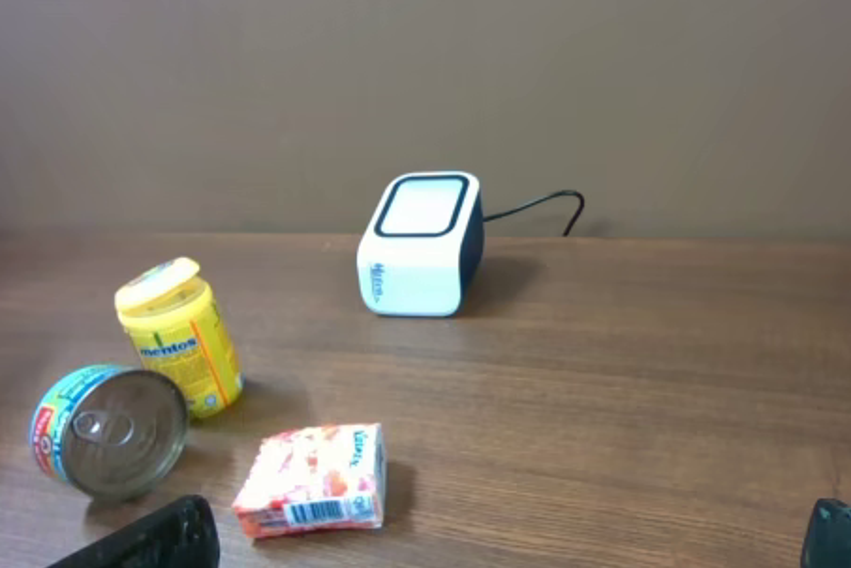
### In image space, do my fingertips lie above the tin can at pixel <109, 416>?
No

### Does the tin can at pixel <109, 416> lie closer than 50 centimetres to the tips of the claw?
Yes

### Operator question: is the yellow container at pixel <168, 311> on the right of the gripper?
No

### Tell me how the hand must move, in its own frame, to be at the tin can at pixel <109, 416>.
Left by 22.5 centimetres; down by 12.6 centimetres; forward by 20.7 centimetres

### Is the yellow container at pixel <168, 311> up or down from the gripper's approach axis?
Down

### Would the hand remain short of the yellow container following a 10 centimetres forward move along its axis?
Yes

